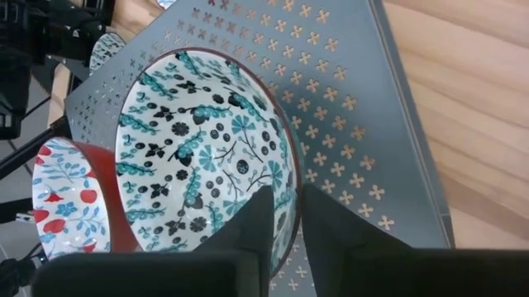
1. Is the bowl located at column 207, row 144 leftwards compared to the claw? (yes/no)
Yes
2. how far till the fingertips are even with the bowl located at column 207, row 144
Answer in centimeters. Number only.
6.9
